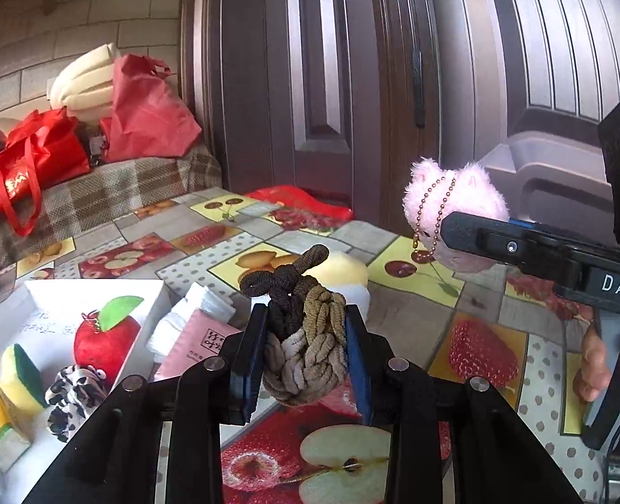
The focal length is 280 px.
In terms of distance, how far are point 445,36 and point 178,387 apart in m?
0.670

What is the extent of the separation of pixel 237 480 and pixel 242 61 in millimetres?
949

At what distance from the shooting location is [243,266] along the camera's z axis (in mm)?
343

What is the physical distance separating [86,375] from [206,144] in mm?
839

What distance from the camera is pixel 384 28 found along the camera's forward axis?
37.3 centimetres

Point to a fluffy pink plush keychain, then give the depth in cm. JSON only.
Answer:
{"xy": [451, 201], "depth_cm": 12.3}

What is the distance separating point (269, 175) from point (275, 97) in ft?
0.889

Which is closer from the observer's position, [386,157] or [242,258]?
[242,258]

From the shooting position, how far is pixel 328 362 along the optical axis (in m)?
0.105

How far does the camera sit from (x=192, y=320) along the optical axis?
18.2 centimetres

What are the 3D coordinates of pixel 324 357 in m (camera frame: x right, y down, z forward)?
(0.006, 0.041, 0.102)

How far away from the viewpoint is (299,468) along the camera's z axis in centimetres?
12.4

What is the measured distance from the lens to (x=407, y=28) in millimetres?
349

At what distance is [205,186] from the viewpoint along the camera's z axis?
74.6 centimetres

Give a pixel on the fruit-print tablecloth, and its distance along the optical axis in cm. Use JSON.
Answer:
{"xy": [482, 308], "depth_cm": 23.9}

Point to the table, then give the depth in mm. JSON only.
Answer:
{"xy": [478, 349], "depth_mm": 195}

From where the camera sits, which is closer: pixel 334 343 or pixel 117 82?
pixel 334 343

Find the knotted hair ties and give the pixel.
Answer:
(303, 335)

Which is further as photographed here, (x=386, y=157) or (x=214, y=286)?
(x=386, y=157)

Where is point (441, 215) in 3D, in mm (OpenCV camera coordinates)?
(67, -18, 128)

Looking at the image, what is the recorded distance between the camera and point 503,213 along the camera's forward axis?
113 mm
